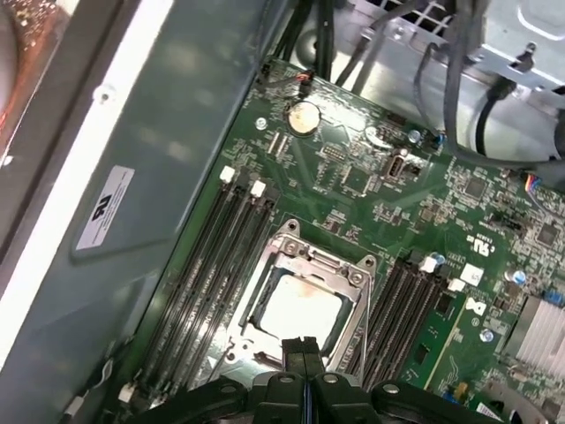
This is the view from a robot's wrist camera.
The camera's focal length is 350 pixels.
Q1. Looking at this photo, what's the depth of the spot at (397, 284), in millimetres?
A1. 226

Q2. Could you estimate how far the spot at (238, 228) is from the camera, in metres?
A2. 0.225

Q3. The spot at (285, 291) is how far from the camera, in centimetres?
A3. 22.0

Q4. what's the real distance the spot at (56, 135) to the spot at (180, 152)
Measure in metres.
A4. 0.087

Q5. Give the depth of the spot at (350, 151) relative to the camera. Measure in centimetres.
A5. 22.9

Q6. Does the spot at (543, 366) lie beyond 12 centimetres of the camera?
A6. yes

